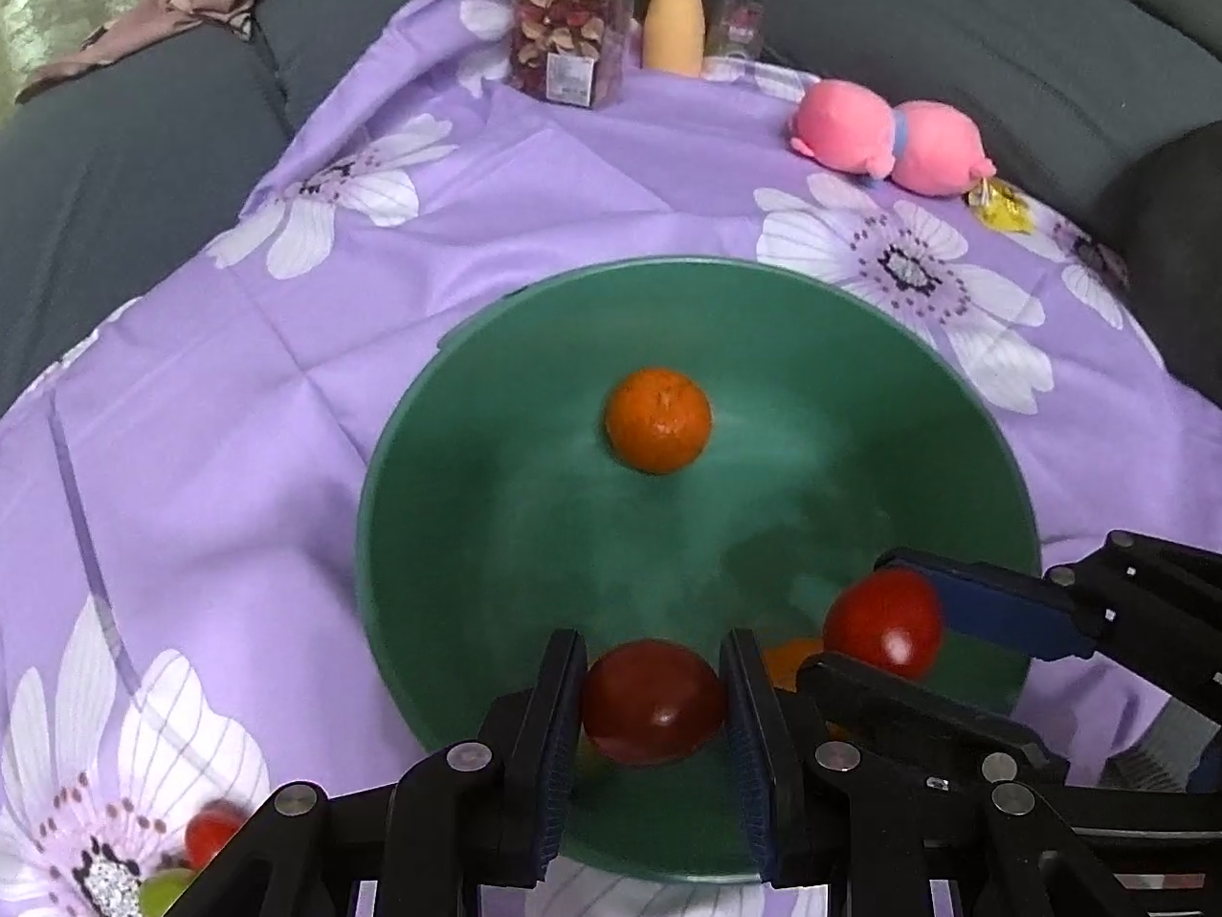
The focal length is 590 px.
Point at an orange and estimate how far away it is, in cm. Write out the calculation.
Position in the image: (659, 419)
Endpoints: (605, 404), (709, 439)
Span in the image = sqrt((709 - 605)^2 + (439 - 404)^2) = 110 px
True span ≈ 4.4 cm
Distance = focal length * true span / span in the image = 590 * 4.4 / 110 = 23.6 cm
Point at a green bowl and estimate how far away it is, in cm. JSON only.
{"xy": [470, 527], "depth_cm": 21.1}
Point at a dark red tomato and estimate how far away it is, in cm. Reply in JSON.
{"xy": [652, 700], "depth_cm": 10.3}
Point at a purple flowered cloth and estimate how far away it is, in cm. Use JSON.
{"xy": [211, 432], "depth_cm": 24.3}
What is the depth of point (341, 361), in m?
0.251
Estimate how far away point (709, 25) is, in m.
0.498
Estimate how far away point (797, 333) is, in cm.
22.3
